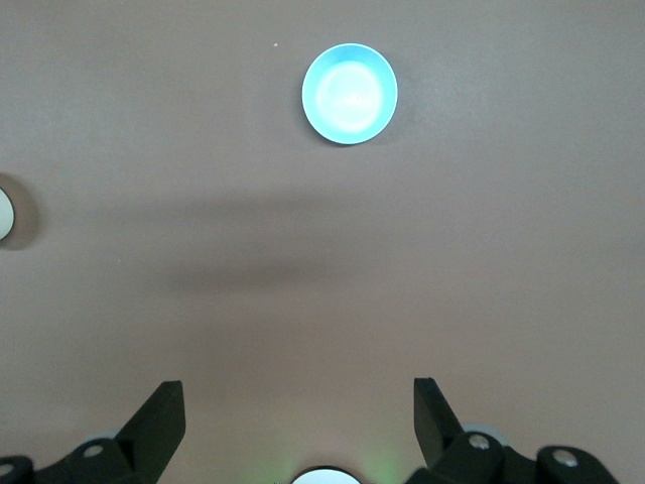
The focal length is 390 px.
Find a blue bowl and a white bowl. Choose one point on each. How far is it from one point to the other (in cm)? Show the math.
Blue bowl: pixel (350, 92), depth ≈ 52.7 cm
White bowl: pixel (5, 212), depth ≈ 56.8 cm
Offset in the image plane ≈ 52.8 cm
Depth offset = 56.8 - 52.7 = 4.1 cm
Total distance = √(offset in the image plane² + depth offset²) = √(52.8² + 4.1²) = 53.0 cm
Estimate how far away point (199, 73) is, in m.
0.53
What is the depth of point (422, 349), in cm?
61.4
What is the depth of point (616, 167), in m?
0.53
